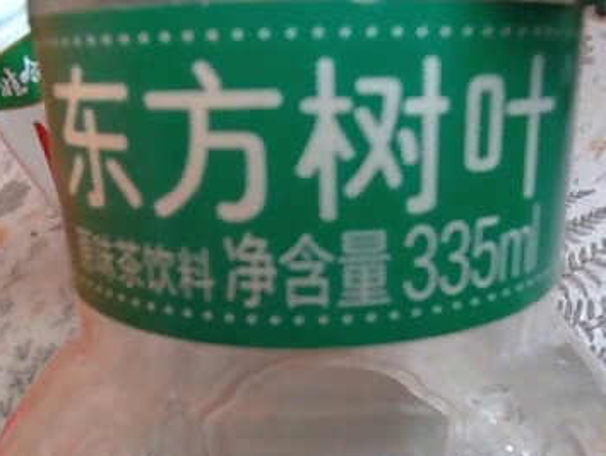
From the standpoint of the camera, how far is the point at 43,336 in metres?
0.40

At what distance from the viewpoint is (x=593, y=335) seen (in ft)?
0.88

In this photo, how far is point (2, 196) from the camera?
574 mm

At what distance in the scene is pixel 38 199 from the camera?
543 mm

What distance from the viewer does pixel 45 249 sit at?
0.48m

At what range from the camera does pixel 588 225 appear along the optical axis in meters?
0.31
